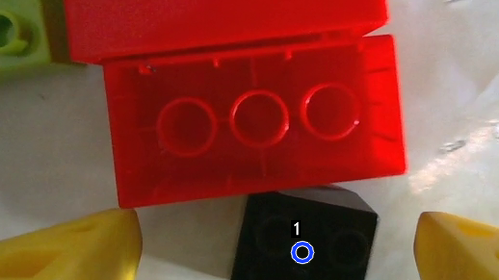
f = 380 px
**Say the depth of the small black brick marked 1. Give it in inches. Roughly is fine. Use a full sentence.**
The camera sees the small black brick marked 1 at a depth of 3 inches.

